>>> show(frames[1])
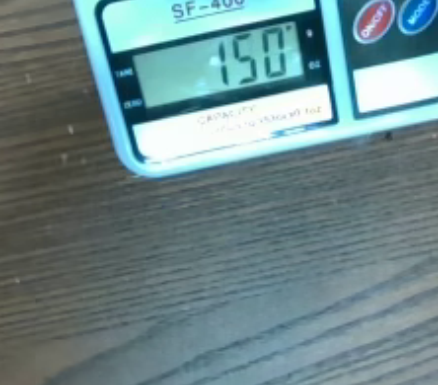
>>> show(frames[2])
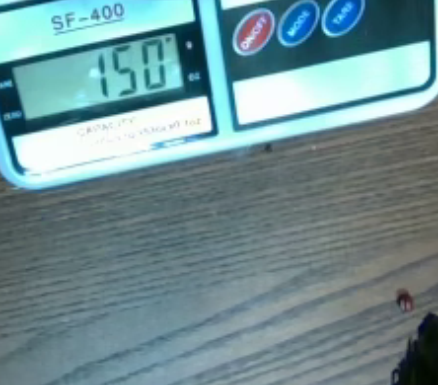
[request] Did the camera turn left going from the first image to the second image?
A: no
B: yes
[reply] A
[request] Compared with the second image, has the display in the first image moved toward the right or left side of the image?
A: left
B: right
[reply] B
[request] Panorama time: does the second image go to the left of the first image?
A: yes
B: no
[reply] B
